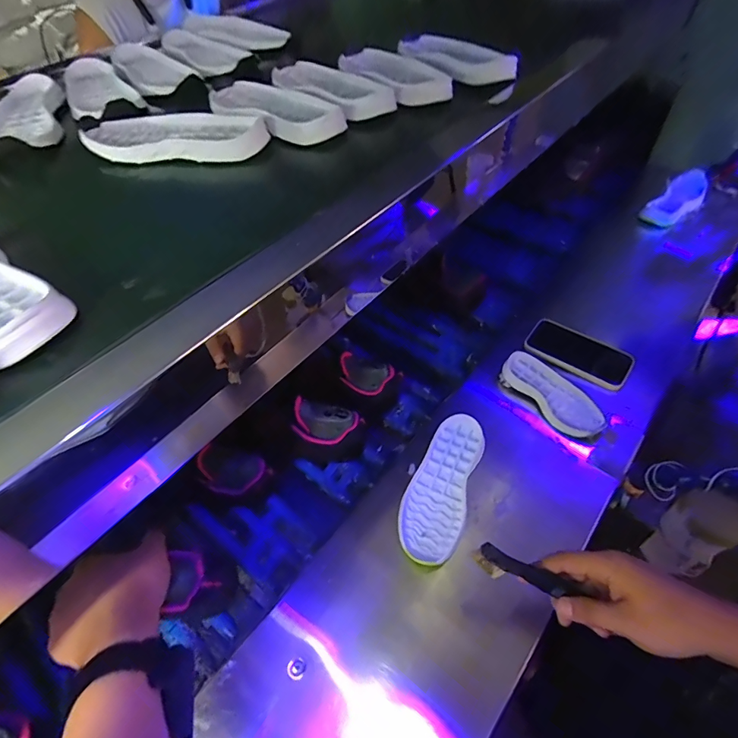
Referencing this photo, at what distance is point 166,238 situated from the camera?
0.548 meters

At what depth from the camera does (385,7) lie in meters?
1.286

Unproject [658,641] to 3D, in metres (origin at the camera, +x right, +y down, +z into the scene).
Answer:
(0.240, 0.226, 0.355)

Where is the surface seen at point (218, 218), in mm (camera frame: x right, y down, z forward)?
(-192, -192, 546)

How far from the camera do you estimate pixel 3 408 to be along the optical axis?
10.62 inches

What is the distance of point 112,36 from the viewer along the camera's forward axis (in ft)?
4.121

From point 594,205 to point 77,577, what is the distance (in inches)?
44.90

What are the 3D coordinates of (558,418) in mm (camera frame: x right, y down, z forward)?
(265, 69, 599)

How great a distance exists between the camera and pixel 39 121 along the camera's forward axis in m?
0.550

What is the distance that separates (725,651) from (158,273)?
2.337ft

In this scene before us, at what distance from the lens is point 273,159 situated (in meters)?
0.489

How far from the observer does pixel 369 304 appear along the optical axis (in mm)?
798

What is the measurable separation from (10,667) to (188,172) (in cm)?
60.8

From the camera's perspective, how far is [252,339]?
3.264 feet

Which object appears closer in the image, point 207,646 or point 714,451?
point 207,646

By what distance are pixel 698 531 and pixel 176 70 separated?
968 mm

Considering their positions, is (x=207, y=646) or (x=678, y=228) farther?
(x=678, y=228)

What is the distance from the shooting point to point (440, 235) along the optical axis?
1194 mm

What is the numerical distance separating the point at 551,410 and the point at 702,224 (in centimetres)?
58.4

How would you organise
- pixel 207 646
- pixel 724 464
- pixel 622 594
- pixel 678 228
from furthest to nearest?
pixel 678 228, pixel 724 464, pixel 207 646, pixel 622 594

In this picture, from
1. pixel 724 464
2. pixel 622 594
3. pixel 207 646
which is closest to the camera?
pixel 622 594

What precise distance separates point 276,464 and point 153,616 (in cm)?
30.3

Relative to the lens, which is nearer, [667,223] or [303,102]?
[303,102]
